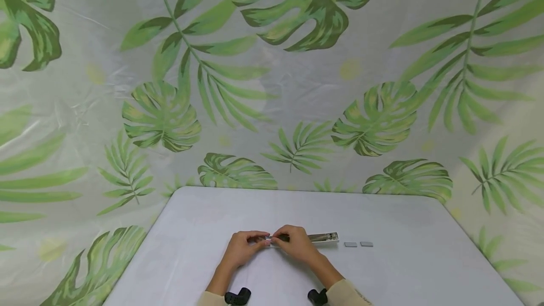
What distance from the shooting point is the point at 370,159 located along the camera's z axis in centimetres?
67.0

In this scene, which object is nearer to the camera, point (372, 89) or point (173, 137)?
point (372, 89)

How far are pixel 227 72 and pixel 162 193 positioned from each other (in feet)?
1.691

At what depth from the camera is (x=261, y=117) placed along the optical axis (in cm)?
58.1

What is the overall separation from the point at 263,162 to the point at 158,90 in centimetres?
38.2

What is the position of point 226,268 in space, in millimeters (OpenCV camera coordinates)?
(-100, 307, 499)

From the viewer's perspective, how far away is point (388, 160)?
66.4 cm

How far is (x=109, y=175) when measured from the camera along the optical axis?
48.7 centimetres

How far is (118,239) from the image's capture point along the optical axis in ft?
1.669

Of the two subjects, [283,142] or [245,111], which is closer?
[245,111]

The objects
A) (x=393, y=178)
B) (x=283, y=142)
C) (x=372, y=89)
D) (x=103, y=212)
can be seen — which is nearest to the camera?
(x=103, y=212)

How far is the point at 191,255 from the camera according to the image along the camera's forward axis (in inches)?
23.72

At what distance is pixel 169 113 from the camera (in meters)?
0.589

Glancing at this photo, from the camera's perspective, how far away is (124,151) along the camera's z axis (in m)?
0.548

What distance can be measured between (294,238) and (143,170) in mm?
488

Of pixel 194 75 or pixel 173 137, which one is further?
pixel 173 137

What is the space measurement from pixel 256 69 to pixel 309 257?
1.710ft

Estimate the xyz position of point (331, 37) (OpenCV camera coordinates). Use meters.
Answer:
(0.136, -0.277, 0.440)

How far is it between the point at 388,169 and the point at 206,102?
0.633m

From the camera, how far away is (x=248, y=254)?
1.835 feet

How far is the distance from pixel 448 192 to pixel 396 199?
159 mm

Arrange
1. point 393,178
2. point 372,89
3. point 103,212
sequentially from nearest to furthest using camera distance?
point 103,212 → point 372,89 → point 393,178

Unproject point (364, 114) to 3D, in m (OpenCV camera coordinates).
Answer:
(0.270, -0.123, 0.576)
